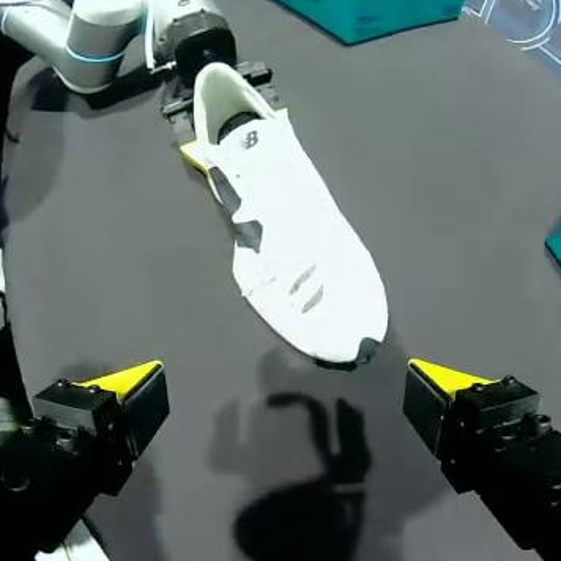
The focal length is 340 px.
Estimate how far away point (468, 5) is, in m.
0.524
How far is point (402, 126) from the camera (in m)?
0.381
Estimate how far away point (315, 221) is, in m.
0.246
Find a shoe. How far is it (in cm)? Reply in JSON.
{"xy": [304, 271], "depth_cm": 24.0}
